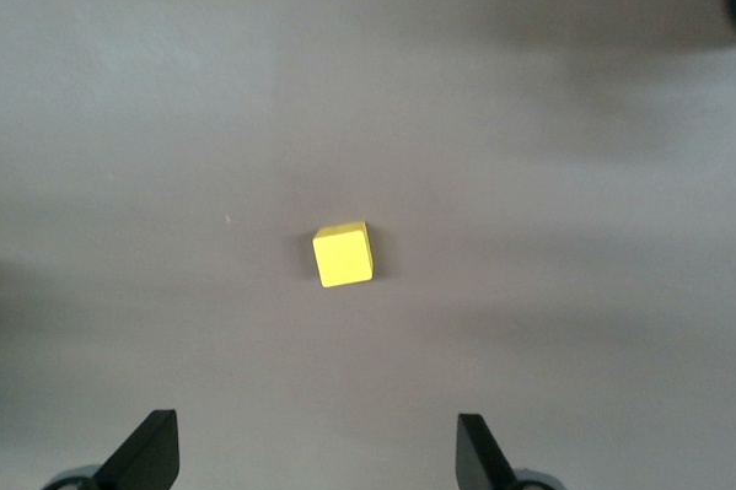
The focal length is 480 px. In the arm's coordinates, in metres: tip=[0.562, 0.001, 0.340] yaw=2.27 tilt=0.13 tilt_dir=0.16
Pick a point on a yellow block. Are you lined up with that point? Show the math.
Yellow block: pixel (344, 254)
Where the gripper would land: (358, 246)
Error right in the image ≈ -0.013 m
Error up in the image ≈ -0.008 m
Image right, in the arm's axes = (cos(yaw), sin(yaw)) = (cos(2.27), sin(2.27)) = (-0.644, 0.765)
Image up, in the arm's axes = (-sin(yaw), cos(yaw)) = (-0.765, -0.644)
Move = error right × image right + error up × image up = -0.013 × (-0.644, 0.765) + (-0.008) × (-0.765, -0.644) = (0.014, -0.005) m
New position = tip + move = (0.562, 0.001) + (0.014, -0.005) = (0.576, -0.004) m
Distance to move = √(0.014² + (-0.005)²) = 0.015 m
Lined up (within 0.02 m)? 0.015 < 0.02, so yes
